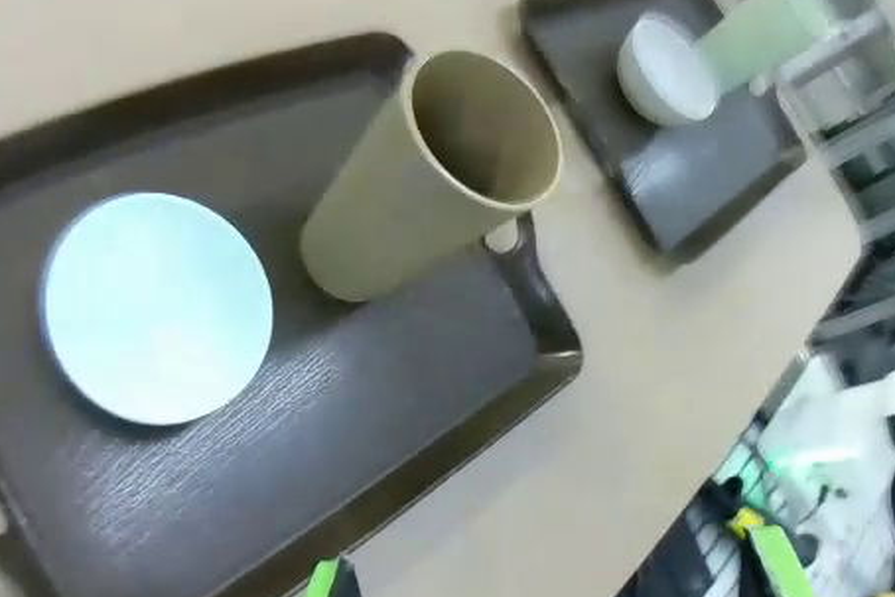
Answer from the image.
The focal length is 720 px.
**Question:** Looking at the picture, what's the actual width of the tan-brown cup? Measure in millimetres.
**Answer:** 74 millimeters.

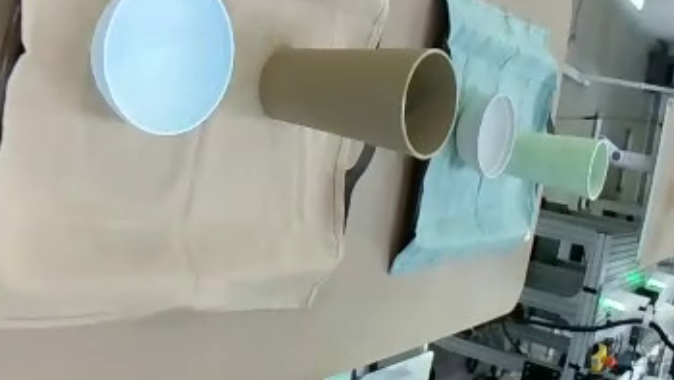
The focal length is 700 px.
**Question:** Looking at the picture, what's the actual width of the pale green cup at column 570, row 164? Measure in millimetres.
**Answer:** 77 millimeters.

